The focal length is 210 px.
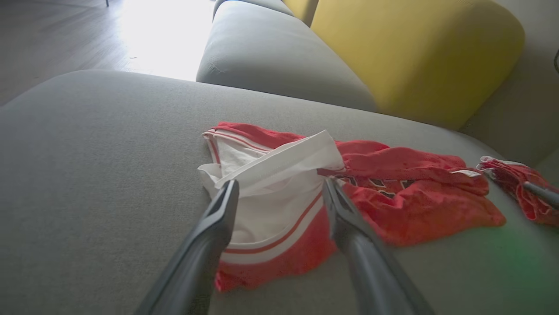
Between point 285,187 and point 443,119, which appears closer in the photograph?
point 285,187

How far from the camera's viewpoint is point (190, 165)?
0.240 metres

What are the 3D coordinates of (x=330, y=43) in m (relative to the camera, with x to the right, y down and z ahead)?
(0.268, -0.556, 1.099)

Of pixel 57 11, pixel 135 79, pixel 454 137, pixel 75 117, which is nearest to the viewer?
pixel 75 117

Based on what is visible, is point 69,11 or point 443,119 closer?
point 443,119

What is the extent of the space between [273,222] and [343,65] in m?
0.769

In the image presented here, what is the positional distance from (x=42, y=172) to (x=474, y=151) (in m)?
0.757

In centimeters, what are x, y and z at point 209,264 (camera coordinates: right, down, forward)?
(-2.3, 3.8, 7.0)

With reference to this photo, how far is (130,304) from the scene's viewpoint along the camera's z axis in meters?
0.146

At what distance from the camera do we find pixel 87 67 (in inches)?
38.74

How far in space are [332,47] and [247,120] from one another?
933mm

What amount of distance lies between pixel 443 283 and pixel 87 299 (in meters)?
0.325

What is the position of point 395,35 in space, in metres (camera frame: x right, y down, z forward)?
(0.390, -0.381, 0.696)

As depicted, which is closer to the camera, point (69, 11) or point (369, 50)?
point (369, 50)

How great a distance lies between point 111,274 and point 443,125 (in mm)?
895

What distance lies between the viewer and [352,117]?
1.434 feet

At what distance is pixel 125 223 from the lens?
0.593ft

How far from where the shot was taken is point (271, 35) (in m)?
0.810

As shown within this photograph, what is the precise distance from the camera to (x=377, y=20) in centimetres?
78.6

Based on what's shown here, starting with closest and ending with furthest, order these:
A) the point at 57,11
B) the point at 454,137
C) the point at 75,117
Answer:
the point at 75,117 → the point at 454,137 → the point at 57,11

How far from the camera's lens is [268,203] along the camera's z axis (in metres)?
0.196

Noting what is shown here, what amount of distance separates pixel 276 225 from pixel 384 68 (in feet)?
2.434

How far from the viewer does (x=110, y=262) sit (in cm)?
15.9
